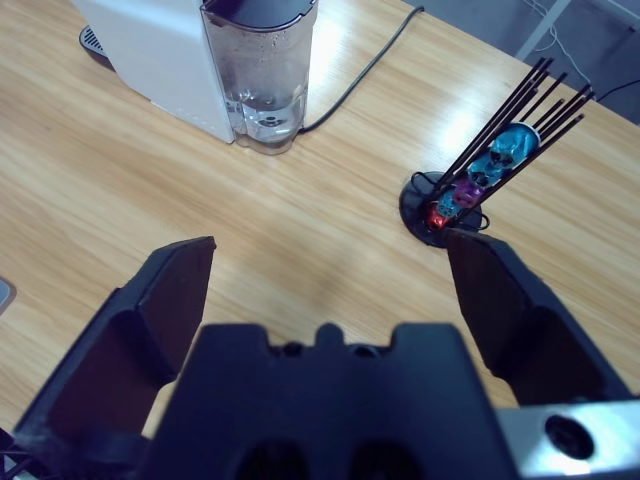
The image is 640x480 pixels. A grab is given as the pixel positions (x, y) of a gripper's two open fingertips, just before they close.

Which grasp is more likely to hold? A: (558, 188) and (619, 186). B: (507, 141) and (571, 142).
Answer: B

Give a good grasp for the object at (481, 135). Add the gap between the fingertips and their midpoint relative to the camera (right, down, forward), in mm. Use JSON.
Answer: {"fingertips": [[498, 90], [558, 153]], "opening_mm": 69, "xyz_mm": [158, -105, 233]}

